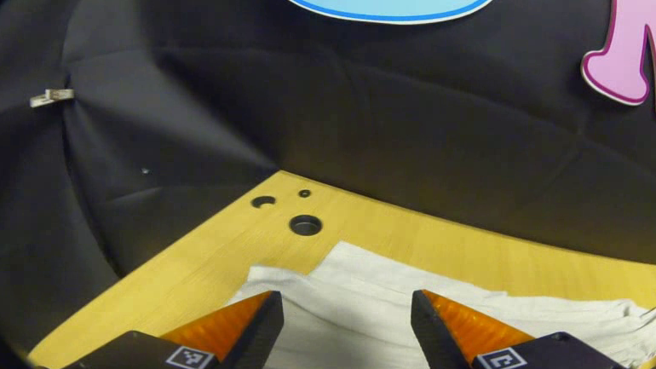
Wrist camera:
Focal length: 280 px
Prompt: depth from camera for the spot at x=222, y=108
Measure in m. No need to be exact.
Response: Around 0.45 metres.

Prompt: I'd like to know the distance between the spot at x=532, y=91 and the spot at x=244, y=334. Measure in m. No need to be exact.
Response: Around 0.35 metres.

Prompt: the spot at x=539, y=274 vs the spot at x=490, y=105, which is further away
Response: The spot at x=539, y=274.

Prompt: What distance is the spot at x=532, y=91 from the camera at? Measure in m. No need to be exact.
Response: Around 0.22 metres.

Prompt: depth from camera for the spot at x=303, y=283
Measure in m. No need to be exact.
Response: Around 0.31 metres.

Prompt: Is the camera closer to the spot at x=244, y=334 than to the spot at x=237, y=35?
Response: Yes.

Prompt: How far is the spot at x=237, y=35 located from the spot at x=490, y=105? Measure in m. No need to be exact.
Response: Around 0.36 metres.

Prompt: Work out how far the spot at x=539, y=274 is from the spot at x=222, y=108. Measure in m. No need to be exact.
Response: Around 0.63 metres.

